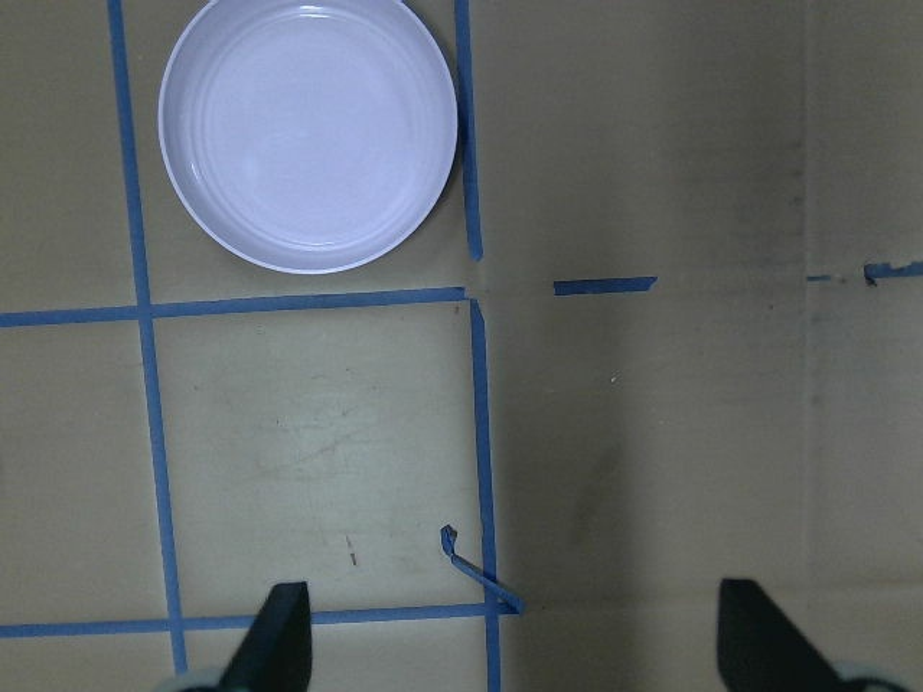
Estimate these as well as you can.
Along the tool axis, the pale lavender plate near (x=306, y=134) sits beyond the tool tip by 322 mm.
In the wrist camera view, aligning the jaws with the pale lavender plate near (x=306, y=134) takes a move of 123 mm left and 173 mm up.
